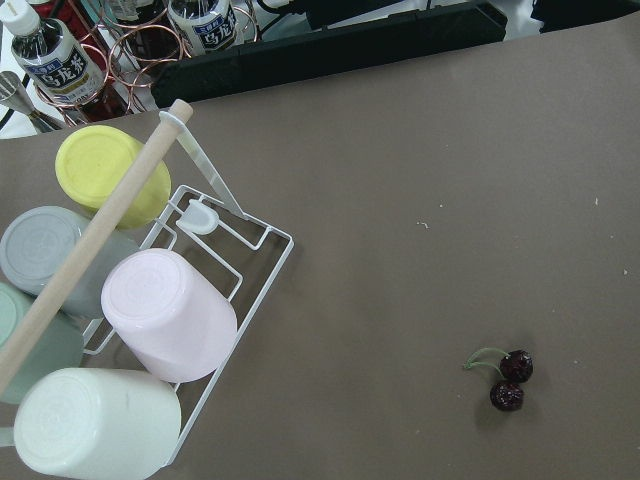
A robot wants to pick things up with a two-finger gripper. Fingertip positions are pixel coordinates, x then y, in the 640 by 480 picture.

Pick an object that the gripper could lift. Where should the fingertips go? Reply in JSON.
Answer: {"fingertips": [[481, 369], [535, 392]]}

